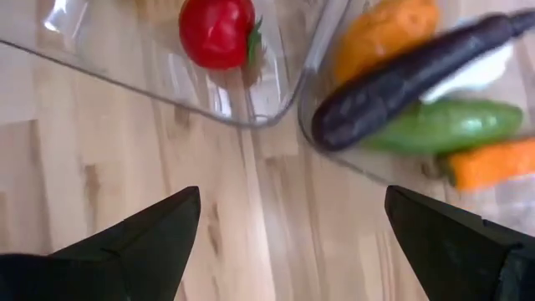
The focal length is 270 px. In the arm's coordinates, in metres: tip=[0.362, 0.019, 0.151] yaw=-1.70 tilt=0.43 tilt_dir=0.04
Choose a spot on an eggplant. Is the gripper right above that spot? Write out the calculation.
Eggplant: at (370, 99)
Where the gripper would land: (296, 181)
Offset right in the picture ≈ 0.051 m
Offset up in the picture ≈ 0.059 m
Picture right, in the arm's axes = (cos(yaw), sin(yaw)) = (cos(-1.70), sin(-1.70)) = (-0.129, -0.992)
Picture up, in the arm's axes = (-sin(yaw), cos(yaw)) = (0.992, -0.129)
Move = offset right · picture right + offset up · picture up = 0.051 · (-0.129, -0.992) + 0.059 · (0.992, -0.129) = (0.052, -0.058) m
Target = tip + move = (0.362, 0.019) + (0.052, -0.058) = (0.414, -0.039) m
Length of the move = √(0.052² + (-0.058)²) = 0.078 m
Lined up (within 0.02 m)? 0.078 ≥ 0.02, so no
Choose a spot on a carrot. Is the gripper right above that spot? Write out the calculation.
Carrot: at (487, 165)
Where the gripper would land: (296, 181)
Offset right in the picture ≈ 0.159 m
Offset up in the picture ≈ 0.014 m
Picture right, in the arm's axes = (cos(yaw), sin(yaw)) = (cos(-1.70), sin(-1.70)) = (-0.129, -0.992)
Picture up, in the arm's axes = (-sin(yaw), cos(yaw)) = (0.992, -0.129)
Move = offset right · picture right + offset up · picture up = 0.159 · (-0.129, -0.992) + 0.014 · (0.992, -0.129) = (-0.007, -0.160) m
Target = tip + move = (0.362, 0.019) + (-0.007, -0.160) = (0.355, -0.141) m
Length of the move = √((-0.007)² + (-0.160)²) = 0.160 m
Lined up (within 0.02 m)? 0.160 ≥ 0.02, so no
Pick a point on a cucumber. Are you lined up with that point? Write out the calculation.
Cucumber: at (450, 125)
Where the gripper would land: (296, 181)
Offset right in the picture ≈ 0.125 m
Offset up in the picture ≈ 0.046 m
Picture right, in the arm's axes = (cos(yaw), sin(yaw)) = (cos(-1.70), sin(-1.70)) = (-0.129, -0.992)
Picture up, in the arm's axes = (-sin(yaw), cos(yaw)) = (0.992, -0.129)
Move = offset right · picture right + offset up · picture up = 0.125 · (-0.129, -0.992) + 0.046 · (0.992, -0.129) = (0.030, -0.130) m
Target = tip + move = (0.362, 0.019) + (0.030, -0.130) = (0.392, -0.111) m
Length of the move = √(0.030² + (-0.130)²) = 0.133 m
Lined up (within 0.02 m)? 0.133 ≥ 0.02, so no
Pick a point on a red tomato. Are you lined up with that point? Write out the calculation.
Red tomato: at (216, 21)
Where the gripper would land: (296, 181)
Offset right in the picture ≈ -0.063 m
Offset up in the picture ≈ 0.130 m
Picture right, in the arm's axes = (cos(yaw), sin(yaw)) = (cos(-1.70), sin(-1.70)) = (-0.129, -0.992)
Picture up, in the arm's axes = (-sin(yaw), cos(yaw)) = (0.992, -0.129)
Move = offset right · picture right + offset up · picture up = -0.063 · (-0.129, -0.992) + 0.130 · (0.992, -0.129) = (0.137, 0.046) m
Target = tip + move = (0.362, 0.019) + (0.137, 0.046) = (0.499, 0.065) m
Length of the move = √(0.137² + 0.046²) = 0.145 m
Lined up (within 0.02 m)? 0.145 ≥ 0.02, so no
